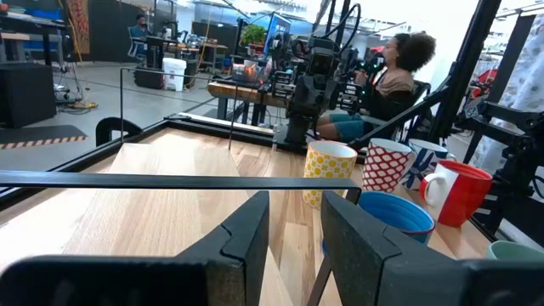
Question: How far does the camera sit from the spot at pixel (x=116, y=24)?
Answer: It's 15.4ft away.

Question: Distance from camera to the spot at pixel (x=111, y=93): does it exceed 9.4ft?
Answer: yes

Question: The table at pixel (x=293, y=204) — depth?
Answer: Somewhere near 1.6ft.

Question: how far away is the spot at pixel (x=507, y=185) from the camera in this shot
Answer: The camera is 2.5ft from the spot at pixel (x=507, y=185).

